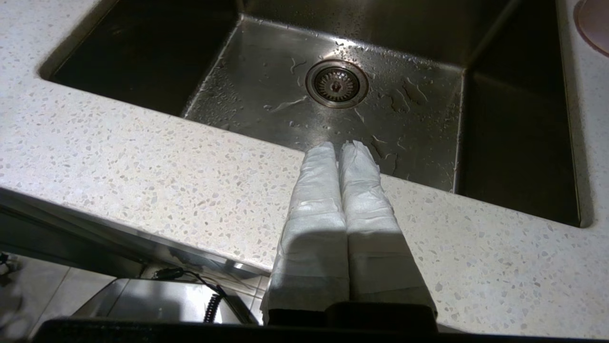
1. The drain strainer: how wide? Use inches. Round it. Return JSON.
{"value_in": 5}
2. Tell me the distance from the viewpoint to the drain strainer. Use inches. Round it. Return JSON.
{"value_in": 23}
